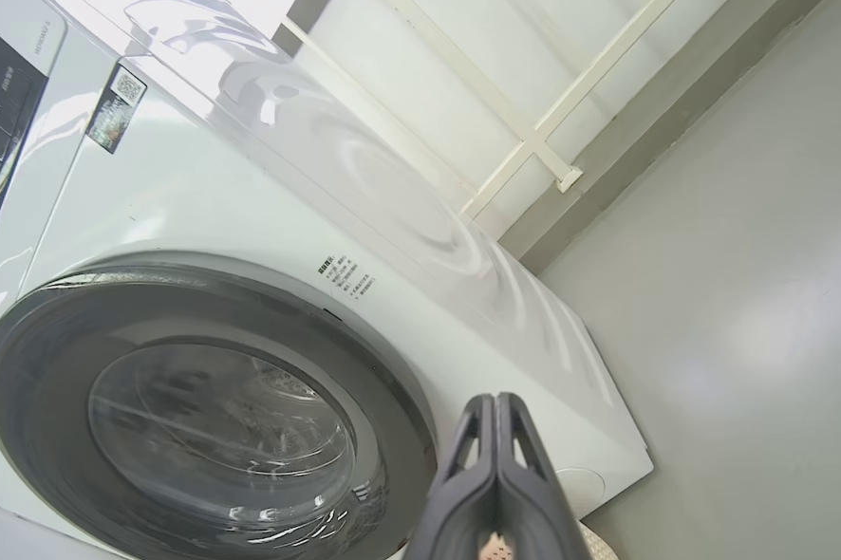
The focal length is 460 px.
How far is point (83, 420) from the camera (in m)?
0.495
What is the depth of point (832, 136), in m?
0.709
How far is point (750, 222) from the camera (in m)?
0.750
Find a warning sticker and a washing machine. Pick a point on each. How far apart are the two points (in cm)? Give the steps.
Warning sticker: pixel (340, 270), depth ≈ 43.2 cm
Washing machine: pixel (200, 322), depth ≈ 42.4 cm
Offset in the image plane ≈ 13.6 cm
Depth offset = 43.2 − 42.4 = 0.8 cm
Total distance = √(offset in the image plane² + depth offset²) = √(13.6² + 0.8²) = 13.6 cm
